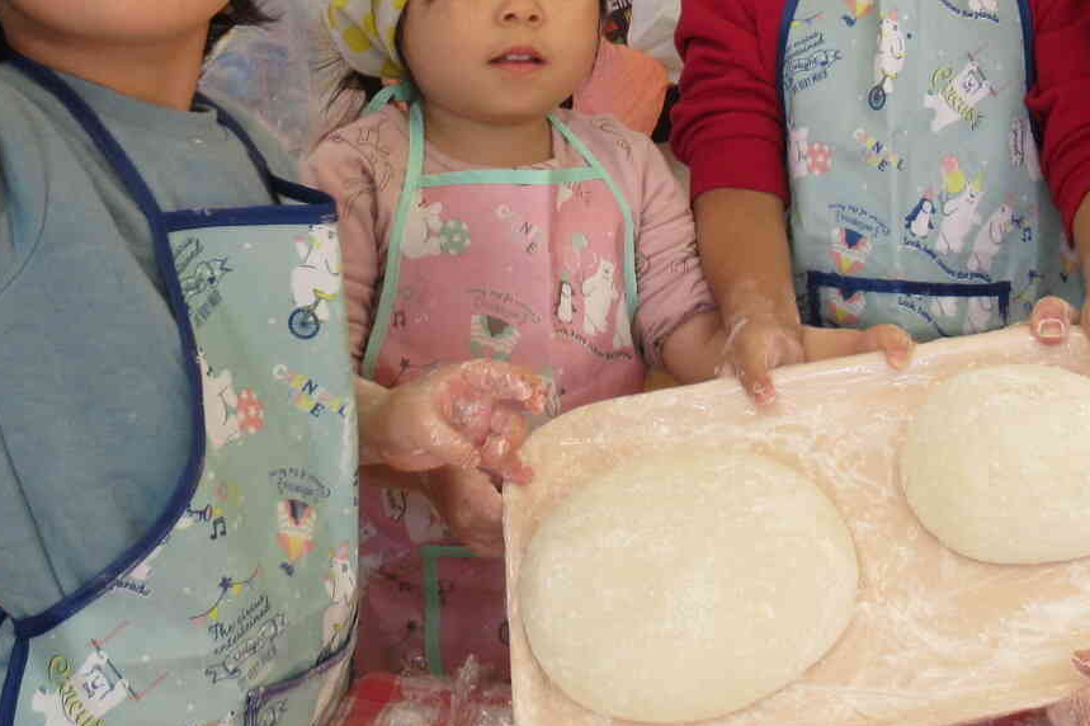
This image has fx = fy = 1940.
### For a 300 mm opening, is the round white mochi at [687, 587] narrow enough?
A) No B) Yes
B)

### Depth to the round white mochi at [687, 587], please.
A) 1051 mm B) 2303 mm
A)

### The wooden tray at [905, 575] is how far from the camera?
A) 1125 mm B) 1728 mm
A)

